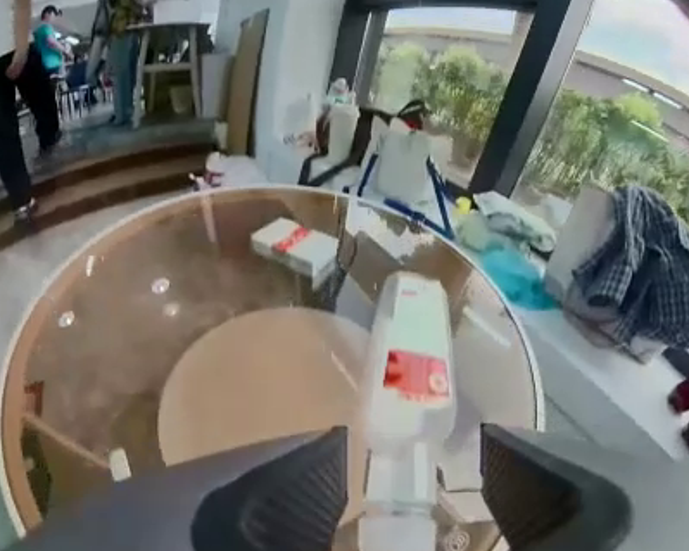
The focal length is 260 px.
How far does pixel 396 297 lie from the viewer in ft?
0.63

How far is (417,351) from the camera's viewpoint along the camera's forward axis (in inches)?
6.13

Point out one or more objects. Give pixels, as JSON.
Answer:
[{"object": "red label", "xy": [415, 372]}]

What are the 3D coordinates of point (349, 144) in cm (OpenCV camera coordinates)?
(0.3, -42.0, 81.6)

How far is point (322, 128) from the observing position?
33.40 inches

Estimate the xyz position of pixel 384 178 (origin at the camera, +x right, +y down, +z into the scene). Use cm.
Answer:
(9.2, -24.4, 63.9)

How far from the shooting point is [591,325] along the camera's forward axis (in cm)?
34.0

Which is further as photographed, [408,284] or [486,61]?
[486,61]

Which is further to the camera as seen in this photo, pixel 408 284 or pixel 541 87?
pixel 541 87

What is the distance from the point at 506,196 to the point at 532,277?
0.36 meters

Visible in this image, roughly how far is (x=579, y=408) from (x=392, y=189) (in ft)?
2.02

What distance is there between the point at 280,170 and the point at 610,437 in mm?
1375

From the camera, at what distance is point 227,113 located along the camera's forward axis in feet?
5.80

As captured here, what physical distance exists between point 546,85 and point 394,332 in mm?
687

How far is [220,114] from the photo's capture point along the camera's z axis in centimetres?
189.7

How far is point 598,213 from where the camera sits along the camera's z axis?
12.26 inches

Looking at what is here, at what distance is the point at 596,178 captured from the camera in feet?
1.43

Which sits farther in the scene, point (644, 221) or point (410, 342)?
point (644, 221)
